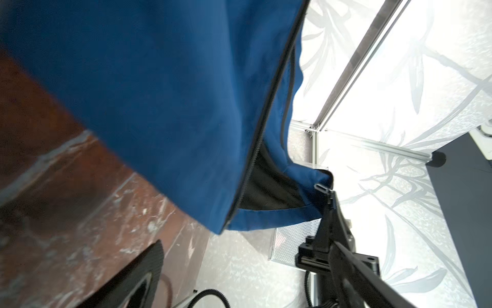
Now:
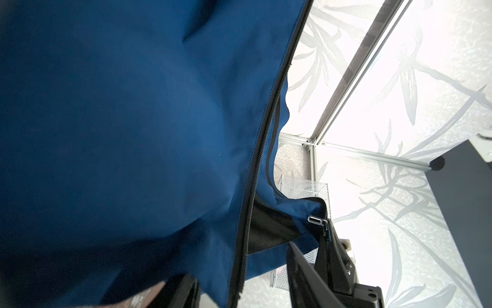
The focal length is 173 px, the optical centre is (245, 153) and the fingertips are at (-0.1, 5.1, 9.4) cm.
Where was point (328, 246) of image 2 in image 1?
[331, 214]
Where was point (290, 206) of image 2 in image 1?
[299, 171]
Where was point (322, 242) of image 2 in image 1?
[326, 211]
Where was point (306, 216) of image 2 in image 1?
[312, 184]
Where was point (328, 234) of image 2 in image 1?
[332, 203]
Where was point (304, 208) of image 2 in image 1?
[312, 177]
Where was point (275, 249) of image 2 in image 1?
[280, 212]
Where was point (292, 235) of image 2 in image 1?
[296, 203]
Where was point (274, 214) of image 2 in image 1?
[281, 182]
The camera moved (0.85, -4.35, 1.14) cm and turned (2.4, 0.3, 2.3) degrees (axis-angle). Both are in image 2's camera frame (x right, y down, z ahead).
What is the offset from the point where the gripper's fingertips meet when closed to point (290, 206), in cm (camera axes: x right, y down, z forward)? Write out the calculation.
In image 1: (299, 171)
Lens distortion: small, but non-square pixels can throw off triangulation
Depth ≈ 24.9 cm
Right of the camera ≈ 6.6 cm
Down from the camera ≈ 7.1 cm
Offset = (right, down, depth) - fingertips = (6.6, 7.1, 24.9) - (-0.1, 5.1, 9.4) = (6.7, 2.0, 15.5) cm
Would the fingertips close on that exact spot? no
